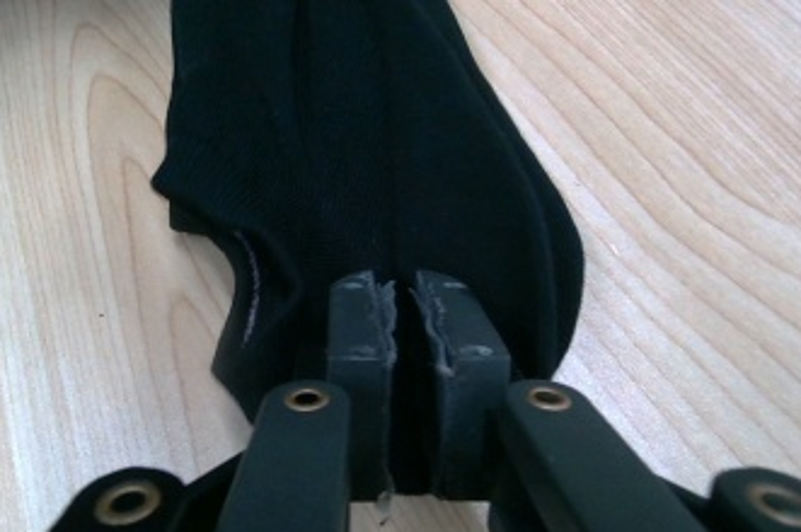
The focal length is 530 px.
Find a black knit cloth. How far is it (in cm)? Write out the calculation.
Location: (352, 163)
Opposite edges: (172, 213), (539, 165)
Apparent size = √((539 − 172)² + (213 − 165)²) = 370 px
True size ≈ 8.7 cm
Depth = focal length × true size / apparent size = 530 × 8.7 / 370 = 12.5 cm
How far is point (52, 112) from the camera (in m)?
0.16
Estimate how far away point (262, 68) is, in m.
0.14
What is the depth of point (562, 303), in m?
0.10
